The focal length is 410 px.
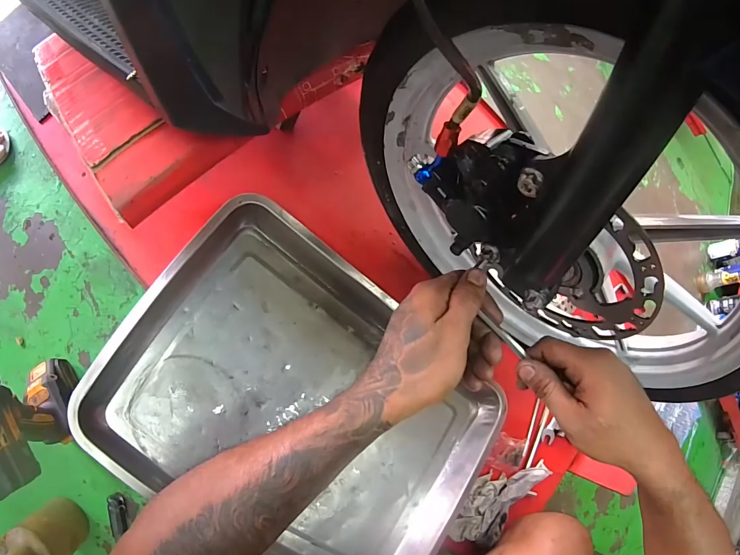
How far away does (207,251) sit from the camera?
435mm

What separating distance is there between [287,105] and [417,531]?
20.35 inches

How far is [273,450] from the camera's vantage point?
0.808 feet

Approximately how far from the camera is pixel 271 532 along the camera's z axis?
0.779 ft

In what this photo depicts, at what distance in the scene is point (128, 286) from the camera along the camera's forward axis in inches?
21.41

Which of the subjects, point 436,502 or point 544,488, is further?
point 544,488

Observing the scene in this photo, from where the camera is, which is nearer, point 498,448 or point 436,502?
point 436,502

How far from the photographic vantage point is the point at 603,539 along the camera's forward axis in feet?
2.567

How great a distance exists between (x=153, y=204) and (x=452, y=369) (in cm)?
27.6

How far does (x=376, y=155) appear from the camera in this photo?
0.392 m

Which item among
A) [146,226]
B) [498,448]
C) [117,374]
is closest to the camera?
[117,374]

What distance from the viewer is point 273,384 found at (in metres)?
0.445

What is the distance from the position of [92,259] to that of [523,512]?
2.631 ft

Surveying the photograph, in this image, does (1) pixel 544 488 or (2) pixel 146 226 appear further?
(1) pixel 544 488

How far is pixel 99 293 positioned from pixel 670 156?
1.807 metres

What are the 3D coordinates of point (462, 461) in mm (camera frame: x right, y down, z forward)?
(120, 243, 486)

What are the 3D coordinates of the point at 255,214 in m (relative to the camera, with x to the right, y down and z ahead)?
(-0.135, -0.074, 0.461)

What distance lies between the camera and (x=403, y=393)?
26.3 centimetres

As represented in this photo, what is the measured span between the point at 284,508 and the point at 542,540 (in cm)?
35.1

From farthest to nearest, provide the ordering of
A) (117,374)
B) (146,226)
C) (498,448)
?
(498,448) → (146,226) → (117,374)

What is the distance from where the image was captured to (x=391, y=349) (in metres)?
0.275

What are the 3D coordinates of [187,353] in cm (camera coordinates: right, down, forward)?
(-20.4, 8.3, 41.5)

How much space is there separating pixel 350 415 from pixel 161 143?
0.265 meters
